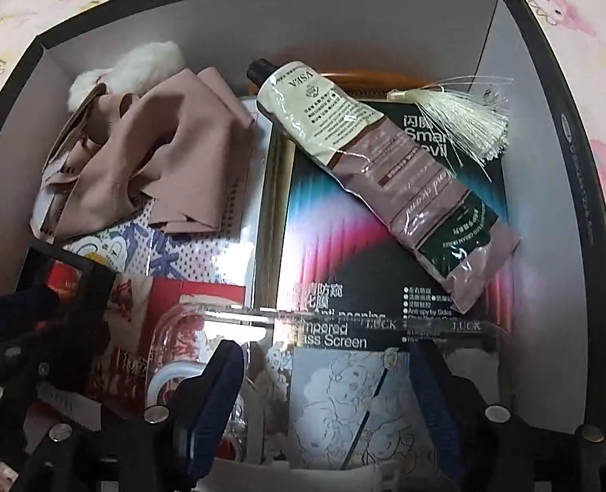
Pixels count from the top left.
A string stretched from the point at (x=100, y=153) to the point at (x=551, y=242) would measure 0.21 meters.
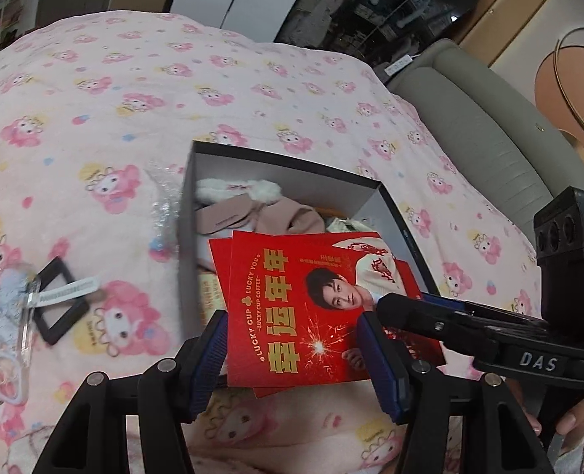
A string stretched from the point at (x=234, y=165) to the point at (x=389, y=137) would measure 0.57 meters.
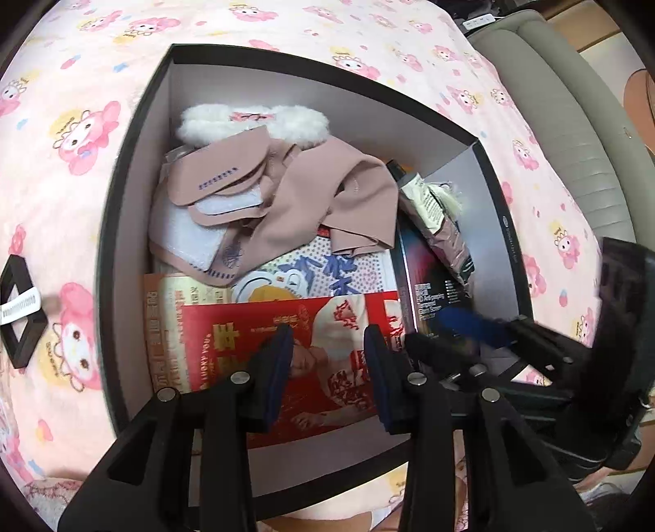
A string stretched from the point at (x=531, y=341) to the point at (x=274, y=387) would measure 0.15 meters.
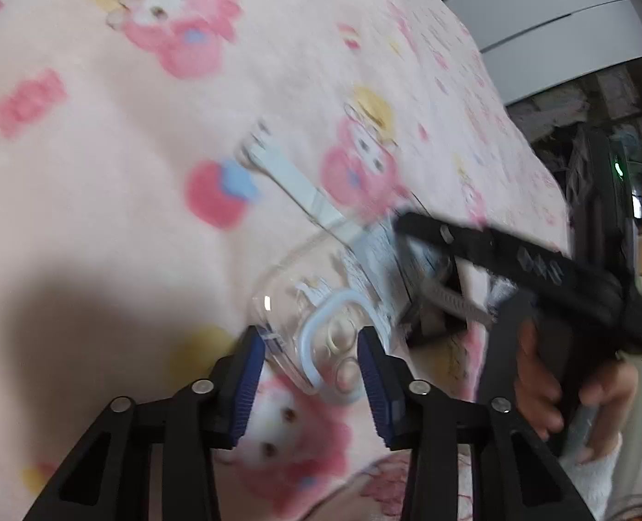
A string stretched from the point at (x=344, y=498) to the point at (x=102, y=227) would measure 0.17 meters.
